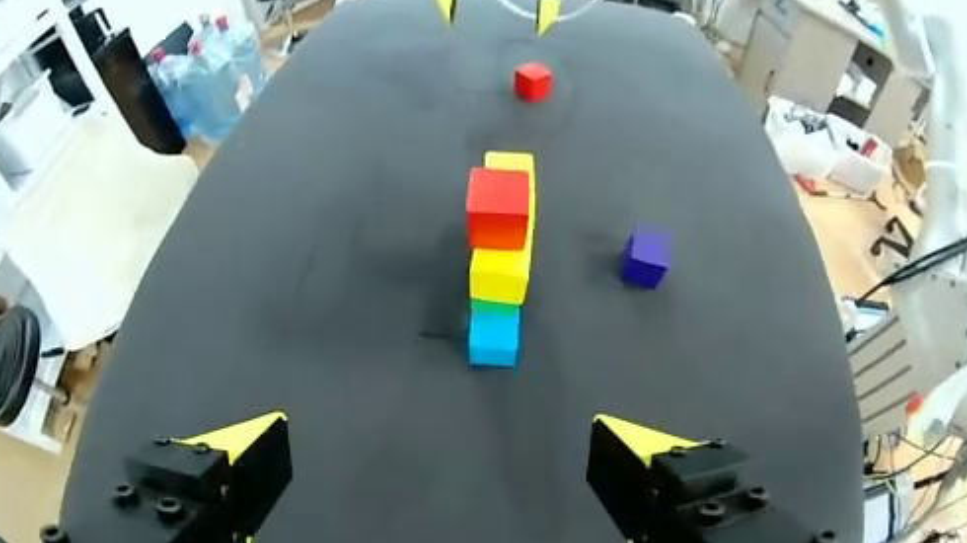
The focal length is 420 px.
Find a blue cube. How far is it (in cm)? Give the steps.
Location: (494, 328)
Endpoints: (468, 335), (518, 335)
Size in pixels = 518 - 468 = 50 px
True size ~ 3.0 cm
Depth = focal length * true size / size in pixels = 420 * 3.0 / 50 = 25.2 cm
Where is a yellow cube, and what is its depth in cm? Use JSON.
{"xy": [500, 271], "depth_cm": 21.0}
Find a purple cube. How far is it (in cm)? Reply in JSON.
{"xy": [648, 251], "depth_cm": 27.7}
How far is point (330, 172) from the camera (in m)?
0.391
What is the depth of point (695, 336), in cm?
26.8
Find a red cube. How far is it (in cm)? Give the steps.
Location: (494, 192)
Endpoints: (497, 170), (497, 247)
Size in pixels = 247 - 170 = 77 px
True size ~ 3.9 cm
Depth = focal length * true size / size in pixels = 420 * 3.9 / 77 = 21.3 cm
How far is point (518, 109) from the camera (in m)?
0.426
